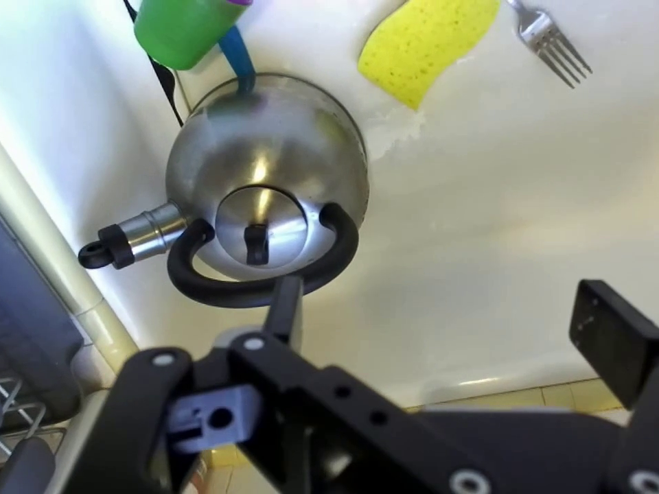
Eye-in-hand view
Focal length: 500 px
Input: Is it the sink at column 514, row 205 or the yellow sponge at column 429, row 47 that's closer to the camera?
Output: The yellow sponge.
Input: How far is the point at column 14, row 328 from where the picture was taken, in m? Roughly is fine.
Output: Approx. 0.40 m.
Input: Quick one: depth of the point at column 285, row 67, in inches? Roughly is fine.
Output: Approx. 18 in.
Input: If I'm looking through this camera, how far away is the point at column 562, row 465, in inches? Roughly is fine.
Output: Approx. 3 in.
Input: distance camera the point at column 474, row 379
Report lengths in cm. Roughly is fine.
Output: Approx. 47 cm.
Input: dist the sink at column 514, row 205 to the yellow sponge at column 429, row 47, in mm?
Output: Approx. 184 mm.
